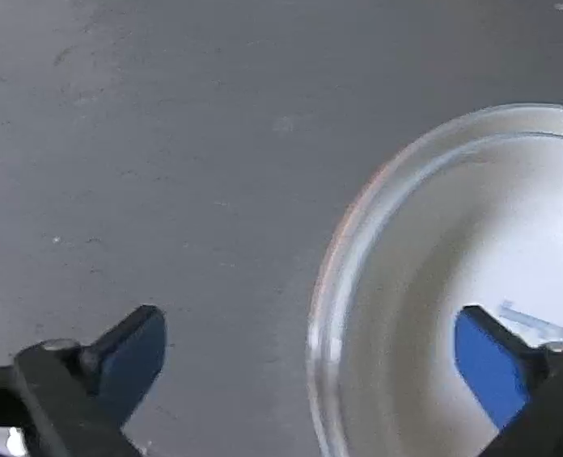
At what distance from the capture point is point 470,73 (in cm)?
27.1

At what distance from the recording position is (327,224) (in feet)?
0.783

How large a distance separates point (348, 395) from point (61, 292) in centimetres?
11.1

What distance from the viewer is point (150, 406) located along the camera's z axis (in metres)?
0.208

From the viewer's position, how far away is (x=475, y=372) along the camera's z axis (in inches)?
4.87

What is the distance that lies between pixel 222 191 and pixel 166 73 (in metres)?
0.058

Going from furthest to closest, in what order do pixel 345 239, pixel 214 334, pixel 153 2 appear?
1. pixel 153 2
2. pixel 214 334
3. pixel 345 239

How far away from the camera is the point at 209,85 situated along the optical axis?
247 millimetres

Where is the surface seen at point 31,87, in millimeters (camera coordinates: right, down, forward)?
(-107, -57, 233)

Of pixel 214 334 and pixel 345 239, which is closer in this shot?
pixel 345 239

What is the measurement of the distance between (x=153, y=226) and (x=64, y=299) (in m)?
0.045

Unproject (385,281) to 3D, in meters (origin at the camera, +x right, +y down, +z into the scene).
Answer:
(0.036, 0.019, 0.206)

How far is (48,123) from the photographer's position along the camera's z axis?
230 mm

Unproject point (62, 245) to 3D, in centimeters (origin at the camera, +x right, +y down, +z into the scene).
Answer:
(-8.4, 0.8, 21.9)

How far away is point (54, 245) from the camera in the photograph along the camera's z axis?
21.8 centimetres

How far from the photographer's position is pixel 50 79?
23.5 centimetres

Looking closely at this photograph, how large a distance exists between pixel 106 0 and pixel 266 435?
7.80 inches

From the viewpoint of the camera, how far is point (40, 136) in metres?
0.228

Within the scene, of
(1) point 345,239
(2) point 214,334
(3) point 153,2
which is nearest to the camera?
(1) point 345,239

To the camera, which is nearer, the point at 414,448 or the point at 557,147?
the point at 414,448

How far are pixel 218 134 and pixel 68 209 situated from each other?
68 mm

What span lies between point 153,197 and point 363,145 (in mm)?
91
